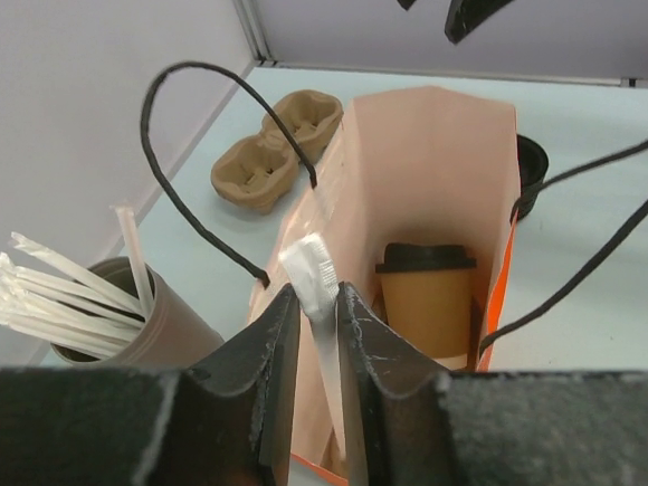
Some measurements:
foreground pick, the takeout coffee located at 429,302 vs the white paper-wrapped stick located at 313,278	white paper-wrapped stick
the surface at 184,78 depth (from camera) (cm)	72.2
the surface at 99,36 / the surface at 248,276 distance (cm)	37.3
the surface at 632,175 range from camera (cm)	52.3
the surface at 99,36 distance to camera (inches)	22.4
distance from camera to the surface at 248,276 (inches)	21.9
